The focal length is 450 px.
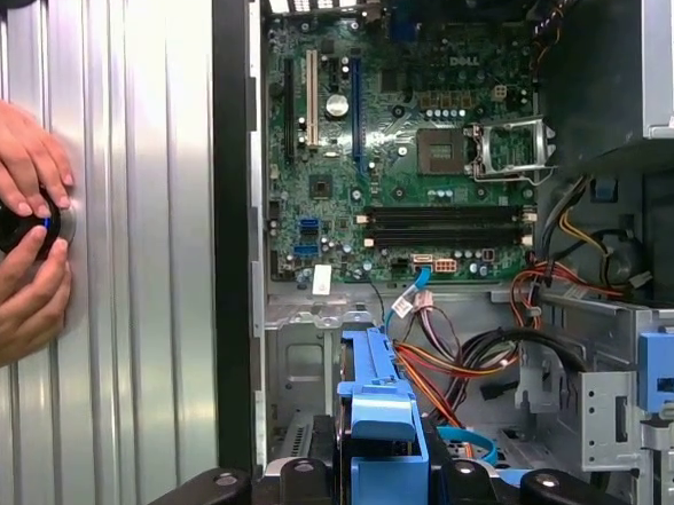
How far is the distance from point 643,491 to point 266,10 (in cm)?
46.7

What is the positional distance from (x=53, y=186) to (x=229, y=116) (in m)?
0.25

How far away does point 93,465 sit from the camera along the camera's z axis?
437 millimetres

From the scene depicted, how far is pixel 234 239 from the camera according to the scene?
26.2 centimetres

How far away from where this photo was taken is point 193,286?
1.440 feet

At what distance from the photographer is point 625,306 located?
0.937 feet

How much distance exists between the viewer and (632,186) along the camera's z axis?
0.42m

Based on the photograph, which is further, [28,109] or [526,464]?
[28,109]

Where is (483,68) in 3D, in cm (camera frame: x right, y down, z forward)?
(13.5, -17.0, 41.5)

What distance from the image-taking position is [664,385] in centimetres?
26.1

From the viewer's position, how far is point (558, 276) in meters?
0.37

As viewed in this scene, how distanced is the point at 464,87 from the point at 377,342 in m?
0.31

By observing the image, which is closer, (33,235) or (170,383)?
(33,235)

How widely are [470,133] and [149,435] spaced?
1.376 ft

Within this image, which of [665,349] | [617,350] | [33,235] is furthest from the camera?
[33,235]

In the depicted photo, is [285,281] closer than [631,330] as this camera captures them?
No

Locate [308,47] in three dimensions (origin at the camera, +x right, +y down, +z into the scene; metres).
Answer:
(-0.026, -0.188, 0.419)

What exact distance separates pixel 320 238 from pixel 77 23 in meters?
0.31

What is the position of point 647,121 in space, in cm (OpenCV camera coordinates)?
(19.0, -8.0, 27.1)

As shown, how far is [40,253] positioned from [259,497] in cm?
40.4

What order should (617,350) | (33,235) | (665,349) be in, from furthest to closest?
(33,235) > (617,350) > (665,349)

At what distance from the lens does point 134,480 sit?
0.44 metres

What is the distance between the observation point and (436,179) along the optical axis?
1.364ft
